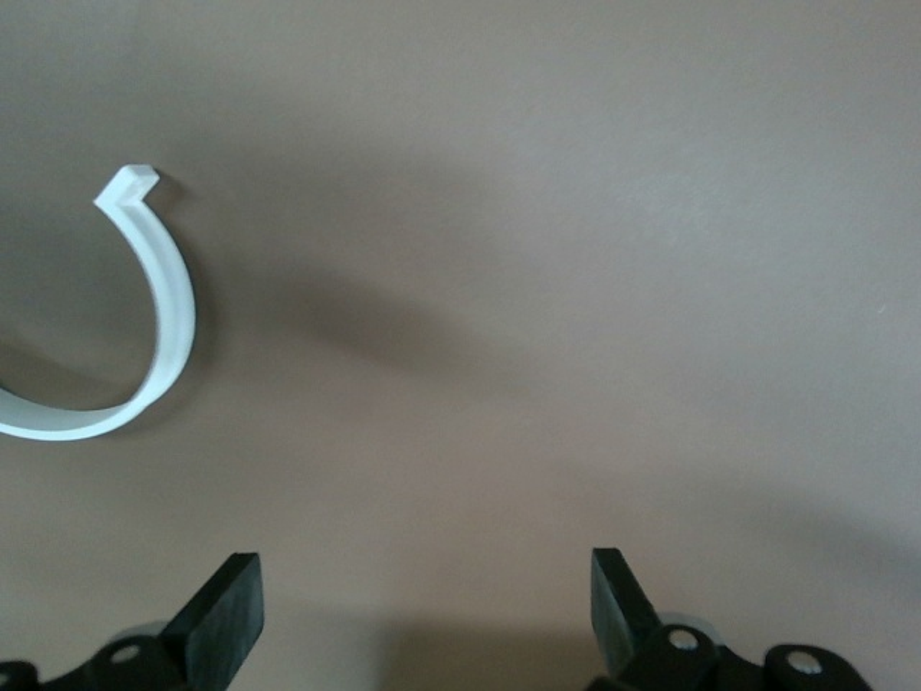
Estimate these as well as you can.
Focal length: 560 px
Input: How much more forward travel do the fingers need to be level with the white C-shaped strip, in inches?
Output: 6.0
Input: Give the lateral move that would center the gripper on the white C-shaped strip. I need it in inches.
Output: left 9.6
